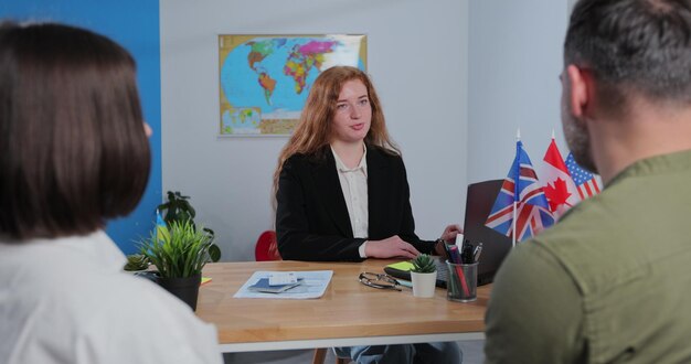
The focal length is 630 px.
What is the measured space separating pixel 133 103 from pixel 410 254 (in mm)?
1479

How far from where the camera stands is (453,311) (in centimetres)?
147

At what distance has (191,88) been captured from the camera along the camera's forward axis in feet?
14.9

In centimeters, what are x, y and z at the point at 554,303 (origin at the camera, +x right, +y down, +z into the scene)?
(24, 14, 71)

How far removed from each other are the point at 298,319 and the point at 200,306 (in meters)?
0.29

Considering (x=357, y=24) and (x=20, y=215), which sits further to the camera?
(x=357, y=24)

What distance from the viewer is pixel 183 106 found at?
456 cm

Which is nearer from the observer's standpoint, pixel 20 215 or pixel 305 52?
pixel 20 215

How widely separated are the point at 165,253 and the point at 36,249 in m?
0.76

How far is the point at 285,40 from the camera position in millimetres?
4539

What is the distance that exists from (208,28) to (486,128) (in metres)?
2.10

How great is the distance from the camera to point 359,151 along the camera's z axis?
2566 mm

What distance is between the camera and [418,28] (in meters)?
4.65

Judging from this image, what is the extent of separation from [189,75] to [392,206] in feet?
8.42

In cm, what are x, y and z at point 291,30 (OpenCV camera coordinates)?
(-39, -110, 456)

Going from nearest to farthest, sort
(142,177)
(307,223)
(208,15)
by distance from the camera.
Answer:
(142,177), (307,223), (208,15)

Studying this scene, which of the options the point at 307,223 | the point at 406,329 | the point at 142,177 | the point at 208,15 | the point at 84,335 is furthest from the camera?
the point at 208,15

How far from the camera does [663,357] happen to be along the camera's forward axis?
0.70 meters

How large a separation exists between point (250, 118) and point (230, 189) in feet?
1.78

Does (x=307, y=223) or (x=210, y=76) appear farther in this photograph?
(x=210, y=76)

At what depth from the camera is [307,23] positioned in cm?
457

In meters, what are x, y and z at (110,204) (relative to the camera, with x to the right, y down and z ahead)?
(-0.28, 0.03, 0.76)

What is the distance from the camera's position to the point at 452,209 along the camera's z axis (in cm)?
481
